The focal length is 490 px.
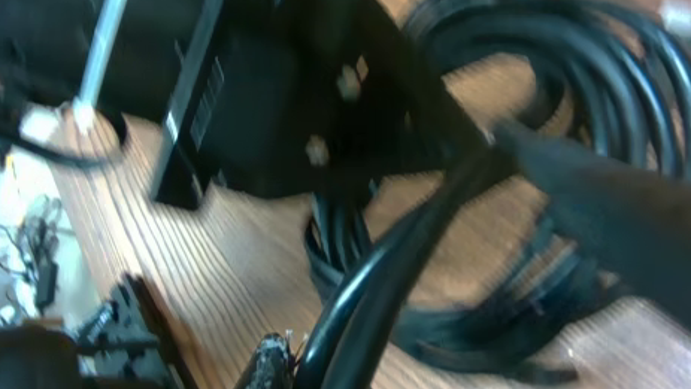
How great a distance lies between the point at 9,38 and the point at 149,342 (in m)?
0.33

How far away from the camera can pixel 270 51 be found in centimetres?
9.9

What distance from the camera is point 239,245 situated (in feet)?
1.34

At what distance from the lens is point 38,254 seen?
7.334ft

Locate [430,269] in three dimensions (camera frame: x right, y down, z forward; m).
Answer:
(0.052, 0.046, 0.307)

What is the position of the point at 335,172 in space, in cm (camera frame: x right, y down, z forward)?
(-0.3, -0.7, 14.5)

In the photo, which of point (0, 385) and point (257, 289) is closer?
point (0, 385)

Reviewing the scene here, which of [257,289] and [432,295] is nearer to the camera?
[432,295]

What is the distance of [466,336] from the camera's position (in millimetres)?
130

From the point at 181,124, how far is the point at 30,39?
0.05 m

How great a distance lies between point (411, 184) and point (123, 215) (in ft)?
1.14

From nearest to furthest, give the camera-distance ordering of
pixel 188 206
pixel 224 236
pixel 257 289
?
pixel 188 206 → pixel 257 289 → pixel 224 236

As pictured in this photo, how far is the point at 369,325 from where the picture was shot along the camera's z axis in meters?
0.08

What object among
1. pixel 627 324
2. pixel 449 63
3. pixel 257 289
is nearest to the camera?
pixel 449 63

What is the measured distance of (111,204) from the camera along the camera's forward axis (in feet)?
1.78

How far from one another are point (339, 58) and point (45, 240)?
259.5 cm

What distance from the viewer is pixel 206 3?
94 mm

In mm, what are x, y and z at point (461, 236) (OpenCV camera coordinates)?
(71, 26, 304)

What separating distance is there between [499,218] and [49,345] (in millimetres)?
275

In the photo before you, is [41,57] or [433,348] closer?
[41,57]

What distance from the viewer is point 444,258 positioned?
1.000 feet

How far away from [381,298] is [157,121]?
82 millimetres

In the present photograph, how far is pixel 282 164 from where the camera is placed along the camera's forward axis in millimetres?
132
